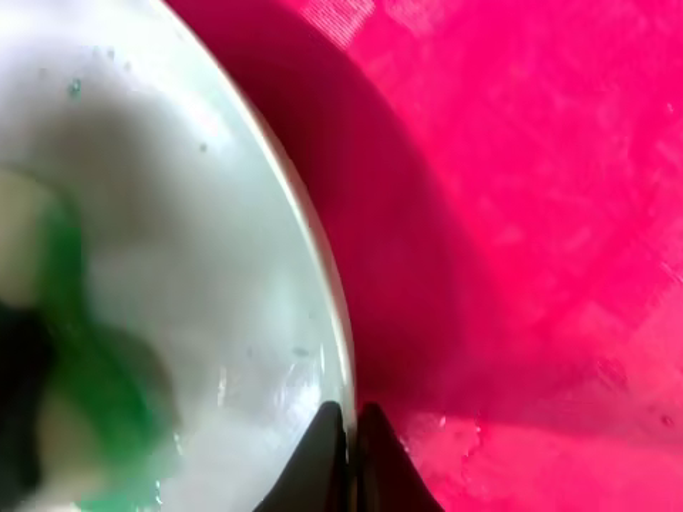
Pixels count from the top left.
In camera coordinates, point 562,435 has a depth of 0.093 m.
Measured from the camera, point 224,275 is 0.106 m away.
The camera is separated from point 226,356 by 0.111 m.
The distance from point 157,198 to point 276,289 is 0.036 m.
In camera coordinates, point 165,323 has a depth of 0.115 m.
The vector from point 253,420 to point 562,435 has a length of 0.069 m.
